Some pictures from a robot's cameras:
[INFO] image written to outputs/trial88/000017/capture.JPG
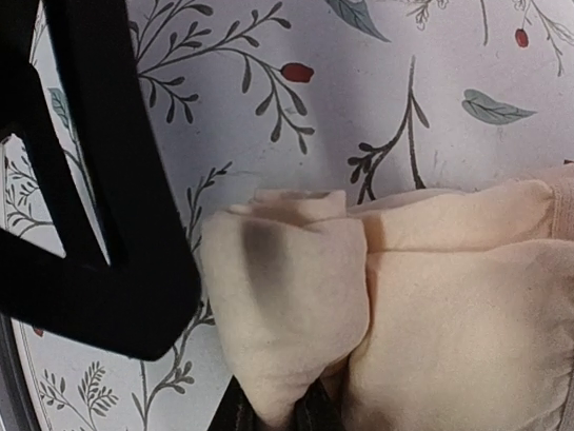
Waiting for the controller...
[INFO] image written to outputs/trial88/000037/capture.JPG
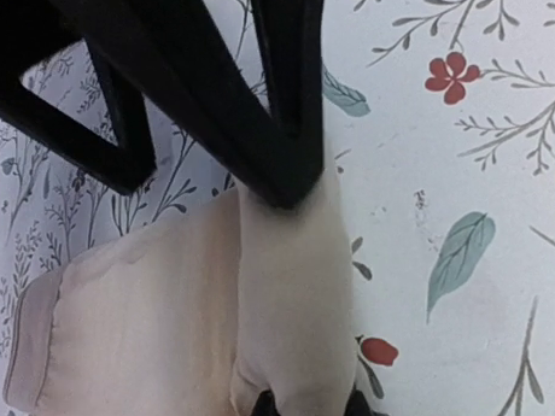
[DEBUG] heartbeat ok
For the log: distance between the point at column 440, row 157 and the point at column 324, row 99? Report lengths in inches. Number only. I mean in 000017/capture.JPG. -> 1.6
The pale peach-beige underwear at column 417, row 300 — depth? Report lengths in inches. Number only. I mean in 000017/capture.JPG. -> 3.4
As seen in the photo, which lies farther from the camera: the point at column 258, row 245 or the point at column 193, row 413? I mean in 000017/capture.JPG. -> point at column 193, row 413
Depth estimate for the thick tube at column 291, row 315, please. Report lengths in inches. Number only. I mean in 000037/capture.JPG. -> 3.4
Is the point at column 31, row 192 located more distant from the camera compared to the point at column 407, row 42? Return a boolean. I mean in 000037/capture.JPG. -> true
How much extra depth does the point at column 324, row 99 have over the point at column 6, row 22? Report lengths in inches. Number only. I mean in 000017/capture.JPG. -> 2.0
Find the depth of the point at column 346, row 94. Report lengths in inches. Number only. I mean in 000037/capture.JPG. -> 5.3
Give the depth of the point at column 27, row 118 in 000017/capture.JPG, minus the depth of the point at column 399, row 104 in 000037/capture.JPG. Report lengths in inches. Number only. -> -1.3
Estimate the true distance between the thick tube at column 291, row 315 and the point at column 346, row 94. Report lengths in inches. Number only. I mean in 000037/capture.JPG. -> 3.2
